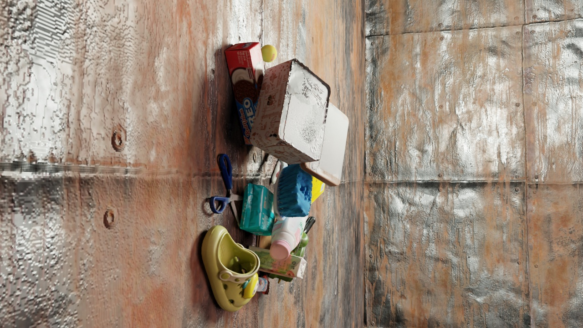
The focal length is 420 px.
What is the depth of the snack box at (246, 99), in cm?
85.7
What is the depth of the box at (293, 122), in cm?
87.3
